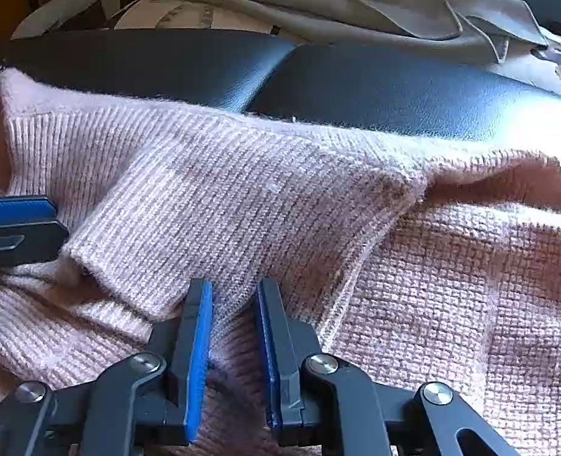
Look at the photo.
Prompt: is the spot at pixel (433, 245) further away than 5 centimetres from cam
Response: yes

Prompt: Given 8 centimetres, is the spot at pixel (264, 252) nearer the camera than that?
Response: no

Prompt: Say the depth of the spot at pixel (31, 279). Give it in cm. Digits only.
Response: 12.6

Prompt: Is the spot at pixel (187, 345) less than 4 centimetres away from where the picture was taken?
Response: no

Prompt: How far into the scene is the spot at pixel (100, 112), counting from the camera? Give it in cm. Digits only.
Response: 15.3

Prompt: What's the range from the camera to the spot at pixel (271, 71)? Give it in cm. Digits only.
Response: 27.0

